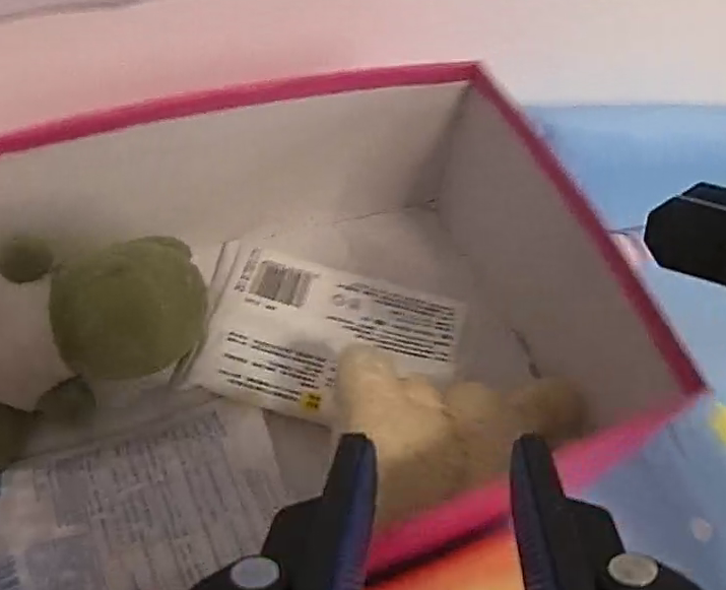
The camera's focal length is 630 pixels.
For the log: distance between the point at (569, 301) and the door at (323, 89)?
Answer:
Can't see any door.
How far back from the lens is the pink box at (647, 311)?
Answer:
202 millimeters.
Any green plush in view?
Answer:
Yes.
